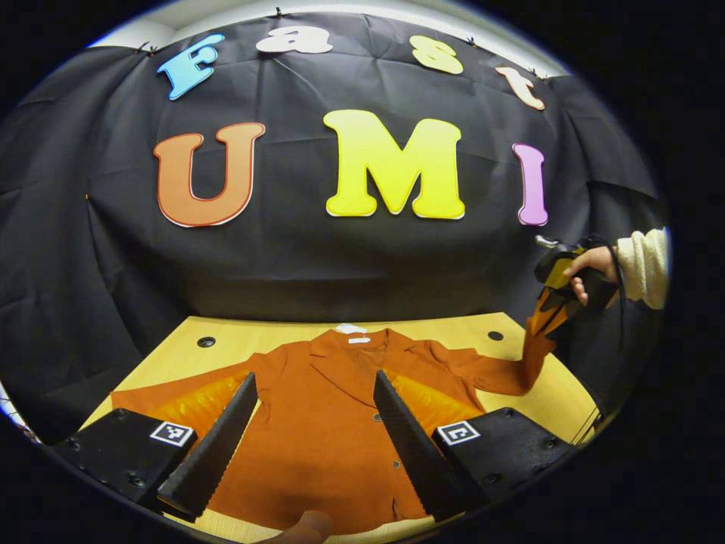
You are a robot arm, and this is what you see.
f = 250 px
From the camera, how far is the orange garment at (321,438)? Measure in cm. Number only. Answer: 29.6
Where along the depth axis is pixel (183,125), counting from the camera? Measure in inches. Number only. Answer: 15.2
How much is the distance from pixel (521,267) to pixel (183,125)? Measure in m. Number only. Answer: 1.101
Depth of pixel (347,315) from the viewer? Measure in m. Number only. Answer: 0.680
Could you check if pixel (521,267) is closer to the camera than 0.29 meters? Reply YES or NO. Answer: NO
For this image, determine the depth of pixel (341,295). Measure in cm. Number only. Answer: 63.3
